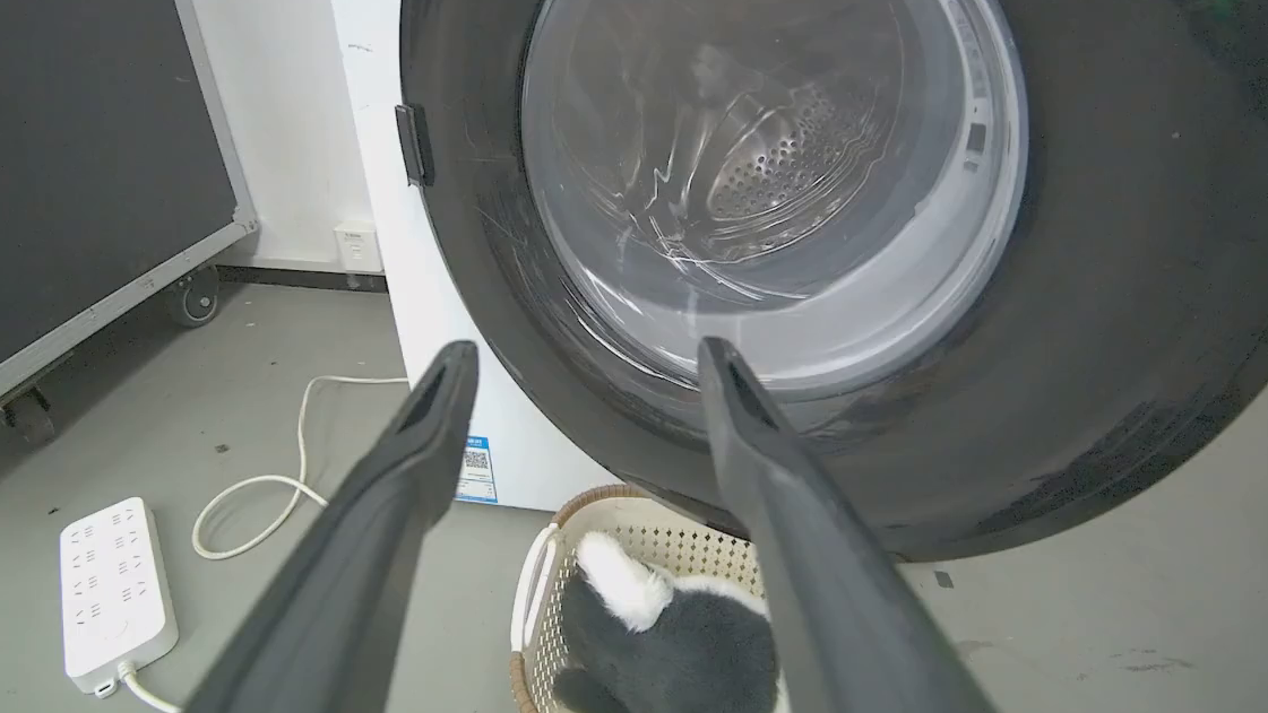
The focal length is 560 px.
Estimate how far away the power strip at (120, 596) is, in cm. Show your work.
Physical size ≈ 11.3 cm
Opposite edges: (63, 609), (167, 586)
Size in the image = sqrt((167 - 63)^2 + (609 - 586)^2) = 107 px
Distance = focal length * physical size / size in the image = 560 * 11.3 / 107 = 59.1 cm
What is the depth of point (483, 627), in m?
0.582
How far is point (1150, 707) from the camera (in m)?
0.498
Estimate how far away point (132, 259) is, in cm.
91.1
